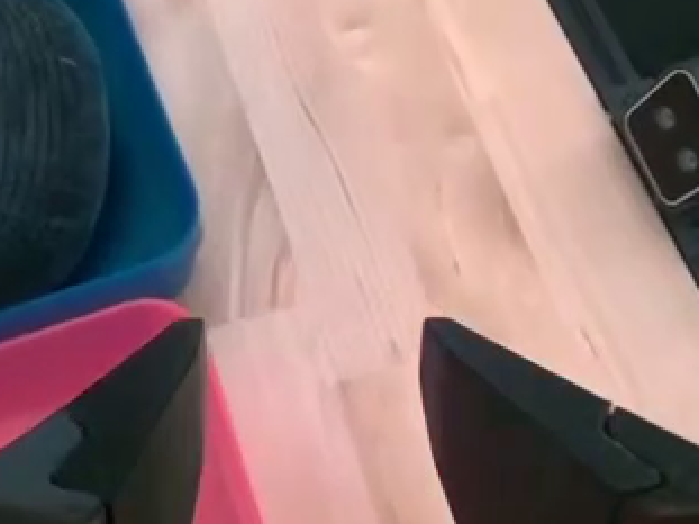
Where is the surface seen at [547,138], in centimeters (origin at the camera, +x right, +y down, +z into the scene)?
(8.5, -5.5, 33.1)

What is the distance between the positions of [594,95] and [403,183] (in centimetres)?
9.8

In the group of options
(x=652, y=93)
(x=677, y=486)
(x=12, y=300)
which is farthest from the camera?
(x=652, y=93)

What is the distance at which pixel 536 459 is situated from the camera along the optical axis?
7.7 cm

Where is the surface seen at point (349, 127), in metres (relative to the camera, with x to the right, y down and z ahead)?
(-0.001, -0.060, 0.325)

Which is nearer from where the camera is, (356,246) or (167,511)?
(167,511)

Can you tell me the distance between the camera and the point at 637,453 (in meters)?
0.071

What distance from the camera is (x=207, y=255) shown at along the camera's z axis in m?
0.301

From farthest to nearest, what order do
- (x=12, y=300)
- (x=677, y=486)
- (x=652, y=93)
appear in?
(x=652, y=93), (x=12, y=300), (x=677, y=486)

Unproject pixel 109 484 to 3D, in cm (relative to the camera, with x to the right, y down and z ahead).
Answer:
(-2.0, 1.8, 5.9)

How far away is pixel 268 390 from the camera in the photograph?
0.286 m

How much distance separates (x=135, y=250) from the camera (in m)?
0.282

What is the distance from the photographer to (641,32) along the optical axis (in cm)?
61.8

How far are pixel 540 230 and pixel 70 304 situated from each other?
19.4cm

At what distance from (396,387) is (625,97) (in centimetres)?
16.4

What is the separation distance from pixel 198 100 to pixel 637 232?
7.74 inches

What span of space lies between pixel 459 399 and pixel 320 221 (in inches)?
8.65

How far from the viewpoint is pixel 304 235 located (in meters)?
0.307

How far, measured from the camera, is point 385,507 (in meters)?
0.276

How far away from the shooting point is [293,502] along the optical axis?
27.3 cm

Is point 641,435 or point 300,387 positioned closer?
point 641,435

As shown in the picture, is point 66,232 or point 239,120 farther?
point 239,120

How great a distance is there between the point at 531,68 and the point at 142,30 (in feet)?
0.598
